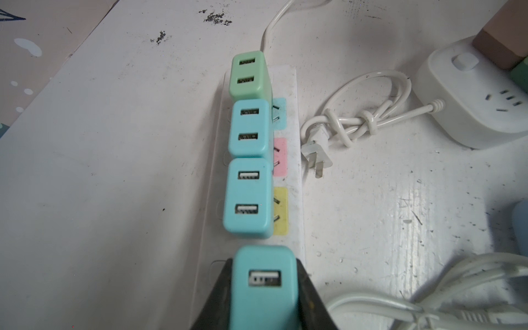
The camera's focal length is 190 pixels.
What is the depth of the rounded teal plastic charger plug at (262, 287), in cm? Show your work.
Real span ≈ 2.5 cm
Edge pixels: (231, 287), (298, 287)
Span in pixels = 298 - 231 = 67 px
Depth = focal length * real span / span in pixels = 190 * 2.5 / 67 = 7.1 cm
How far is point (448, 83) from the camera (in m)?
0.166
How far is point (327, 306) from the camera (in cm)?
13.9
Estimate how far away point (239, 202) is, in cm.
10.0
